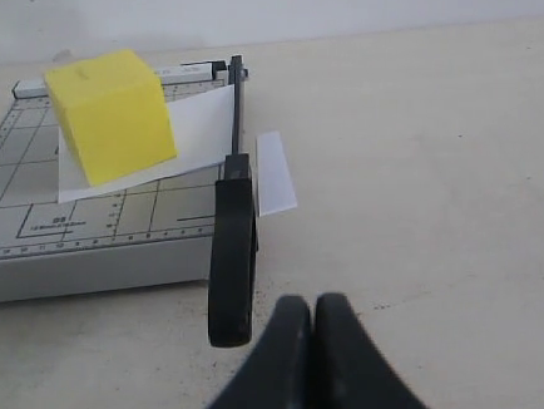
**Measure the grey gridded trimmer board at pixel <41, 226> to the spot at <490, 158>, straight line.**
31.2 cm.

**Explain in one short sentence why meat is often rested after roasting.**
Resting lets the juices settle back into the meat so it stays moist when sliced.

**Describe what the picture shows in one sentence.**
A yellow cube and a sheet of white paper sit on a gridded paper trimmer with a black handle, with a cut strip of paper beside it and dark gripper fingers in the foreground.

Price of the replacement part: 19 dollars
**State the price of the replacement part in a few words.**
19 dollars

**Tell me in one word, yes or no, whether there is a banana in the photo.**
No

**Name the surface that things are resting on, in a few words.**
A pale, flat tabletop

